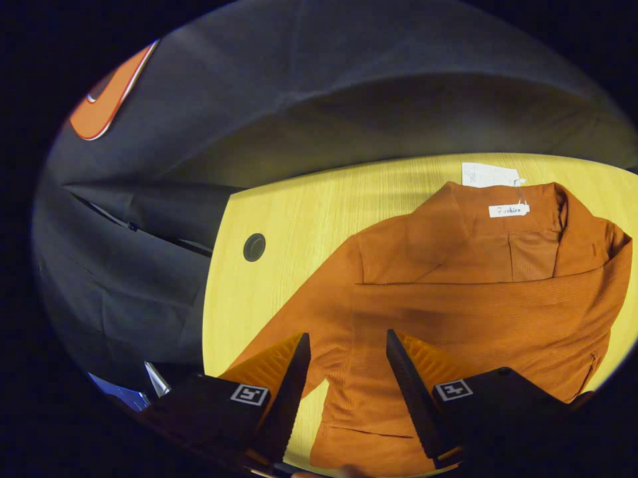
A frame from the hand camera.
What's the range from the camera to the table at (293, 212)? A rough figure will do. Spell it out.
Three hundred sixty-nine millimetres

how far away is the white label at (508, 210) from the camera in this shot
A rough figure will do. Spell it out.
One hundred eighty-three millimetres

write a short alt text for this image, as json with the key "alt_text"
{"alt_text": "fisheye view of gripper fingers over a rust-orange garment spread on a light wooden table"}

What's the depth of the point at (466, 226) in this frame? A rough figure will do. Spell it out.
Two hundred five millimetres

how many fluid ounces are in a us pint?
16 fluid ounces

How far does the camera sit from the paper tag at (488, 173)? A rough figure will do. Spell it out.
Two hundred fifteen millimetres

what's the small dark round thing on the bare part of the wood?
looks like a cable hole cover

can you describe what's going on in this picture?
a rust-orange top with a collar is laid out on a pale wooden table, with two dark gripper fingers reaching in over it. dark fabric surrounds the far side of the table, and the whole view is rounded off by black edges like a fisheye lens.

